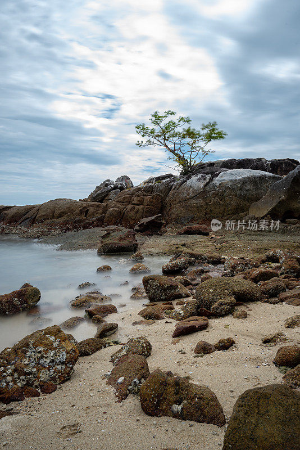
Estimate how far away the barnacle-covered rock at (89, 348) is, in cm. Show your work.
Opposite edges: (78, 350), (105, 341)
True size ≈ 35.1 cm
Size in the image = √((105 − 78)² + (350 − 341)²) = 28 px
Focal length ≈ 300 px
Depth = focal length × true size ÷ size in the image = 300 × 35.1 ÷ 28 = 376.1 cm
